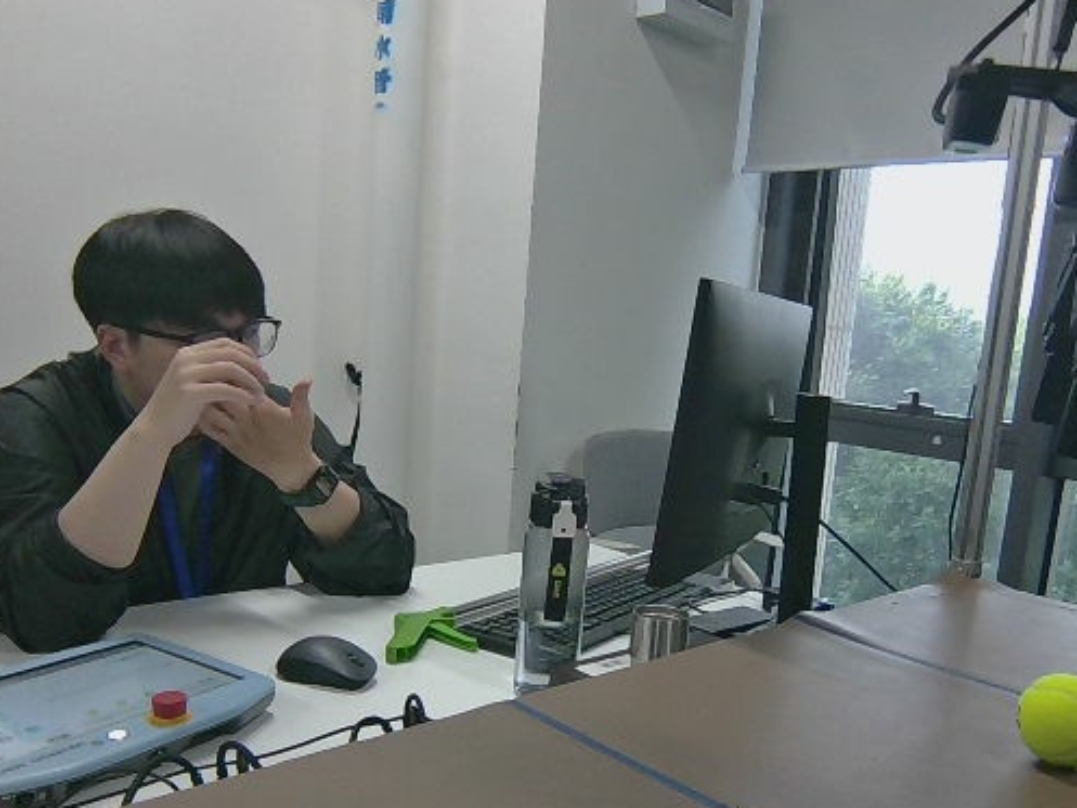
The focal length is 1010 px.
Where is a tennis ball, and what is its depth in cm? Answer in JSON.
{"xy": [1065, 711], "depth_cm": 72.9}
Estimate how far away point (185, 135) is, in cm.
238.6
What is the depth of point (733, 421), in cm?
114.3
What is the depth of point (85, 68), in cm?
220.6
